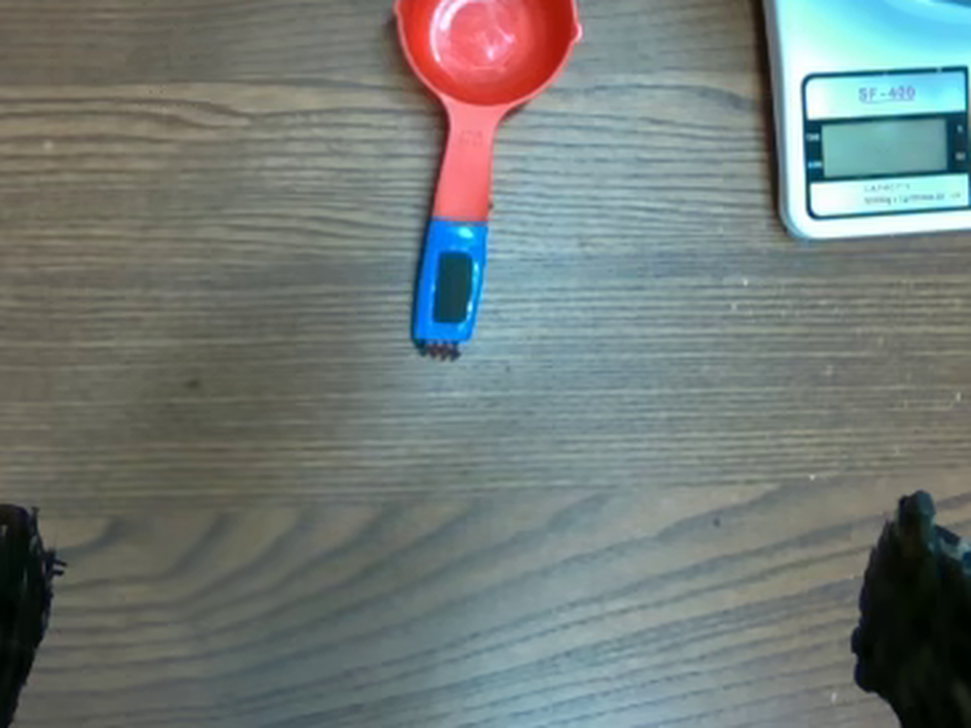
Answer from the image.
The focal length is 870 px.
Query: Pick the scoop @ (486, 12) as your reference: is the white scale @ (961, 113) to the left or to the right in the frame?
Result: right
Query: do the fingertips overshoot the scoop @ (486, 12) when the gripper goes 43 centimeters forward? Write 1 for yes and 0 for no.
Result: 1
